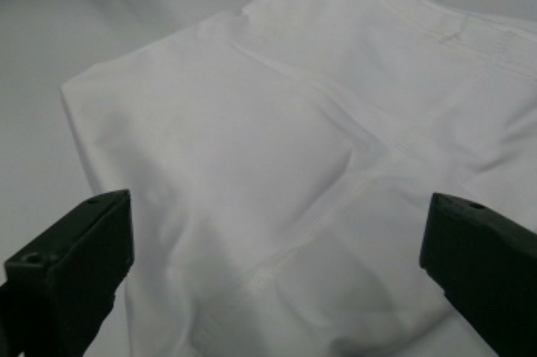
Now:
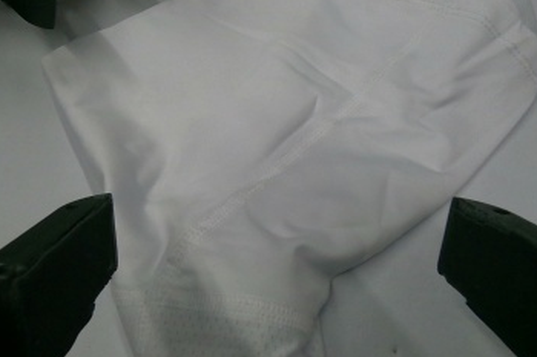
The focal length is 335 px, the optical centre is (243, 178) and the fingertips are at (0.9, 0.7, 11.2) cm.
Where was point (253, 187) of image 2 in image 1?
[283, 258]
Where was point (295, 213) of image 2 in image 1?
[329, 294]
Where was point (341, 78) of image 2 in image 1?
[377, 130]
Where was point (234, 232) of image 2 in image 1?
[264, 314]
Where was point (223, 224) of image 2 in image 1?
[251, 303]
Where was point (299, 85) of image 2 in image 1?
[332, 134]
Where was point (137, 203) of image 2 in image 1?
[159, 265]
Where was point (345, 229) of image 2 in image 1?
[383, 313]
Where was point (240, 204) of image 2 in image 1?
[269, 279]
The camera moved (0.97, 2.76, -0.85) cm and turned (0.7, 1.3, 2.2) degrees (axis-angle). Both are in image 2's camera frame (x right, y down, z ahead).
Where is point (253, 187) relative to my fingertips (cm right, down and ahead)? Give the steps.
Match in image 1: (283, 258)
Lens distortion: small
Corrected for the turn = (283, 258) rotated by (-0.7, -1.3, -2.2) degrees = (279, 261)
Disparity in y = 261 - 187 = 74 px
Pixels from centre = 261 - 178 = 83 px
Depth = (focal length * move down - pixels from centre * move ahead) / disparity = (335 * 2.76 - 83 * (-0.85)) / 74 = (924.6 - (-70.55)) / 74 = 995.15 / 74 = 13.4 cm
Right of the camera = (x - centre x) * depth / focal length = (253 - 243) * 13.4 / 335 = 0.4 cm
Down from the camera = (y - centre y) * depth / focal length = (187 - 178) * 13.4 / 335 = 0.4 cm
Offset = (right, down, depth) - fingertips = (0.4, 0.4, 13.4) - (0.9, 0.7, 11.2) = (-0.5, -0.3, 2.2) cm
Between the fingers? no
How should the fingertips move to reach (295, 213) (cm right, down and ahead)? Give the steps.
Match in image 1: (329, 294)
Lens distortion: small
Corrected for the turn = (329, 294) rotated by (-0.7, -1.3, -2.2) degrees = (326, 295)
Disparity in y = 295 - 213 = 82 px
Pixels from centre = 295 - 178 = 117 px
Depth = (focal length * move down - pixels from centre * move ahead) / disparity = (335 * 2.76 - 117 * (-0.85)) / 82 = (924.6 - (-99.45)) / 82 = 1024.05 / 82 = 12.5 cm
Right of the camera = (x - centre x) * depth / focal length = (295 - 243) * 12.5 / 335 = 1.9 cm
Down from the camera = (y - centre y) * depth / focal length = (213 - 178) * 12.5 / 335 = 1.3 cm
Offset = (right, down, depth) - fingertips = (1.9, 1.3, 12.5) - (0.9, 0.7, 11.2) = (1.0, 0.6, 1.3) cm
Between the fingers? maybe
